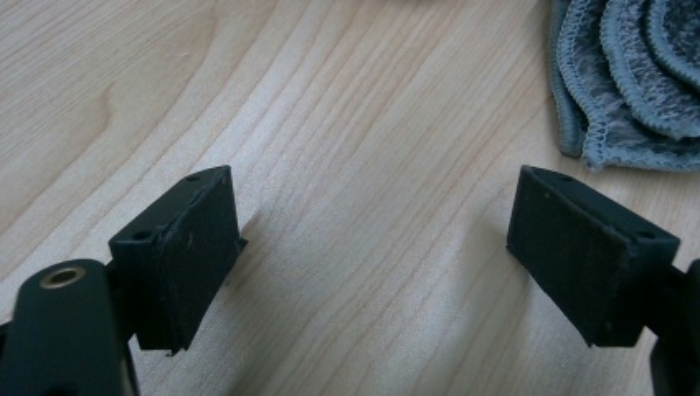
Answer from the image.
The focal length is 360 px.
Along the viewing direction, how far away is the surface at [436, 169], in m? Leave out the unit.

0.113

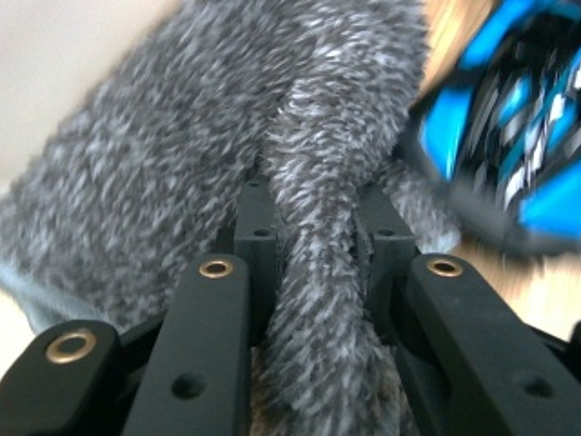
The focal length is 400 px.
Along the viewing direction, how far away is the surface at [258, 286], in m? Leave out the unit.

0.082

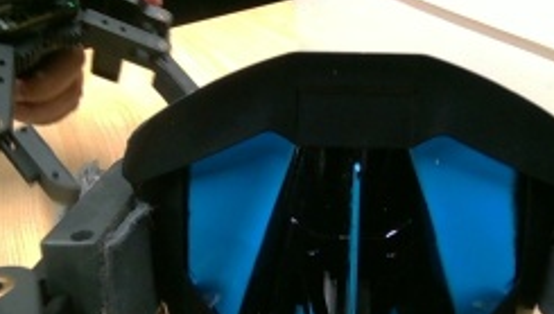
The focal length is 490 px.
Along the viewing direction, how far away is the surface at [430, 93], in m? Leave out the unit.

0.066

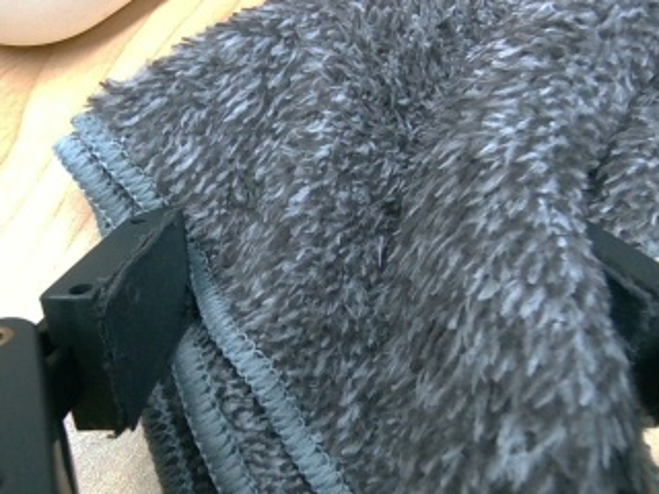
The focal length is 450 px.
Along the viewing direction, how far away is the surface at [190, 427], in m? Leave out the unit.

0.080

